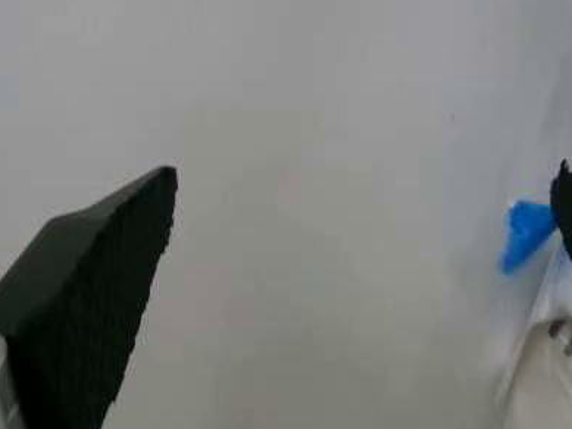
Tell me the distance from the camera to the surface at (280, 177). 44.6 cm.
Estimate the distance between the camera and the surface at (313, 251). 45.4 cm.
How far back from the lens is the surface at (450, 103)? 43.5 cm.
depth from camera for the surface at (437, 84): 43.3 cm.
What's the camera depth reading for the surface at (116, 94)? 43.7 cm.
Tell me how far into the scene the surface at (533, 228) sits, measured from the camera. 41.1 cm.
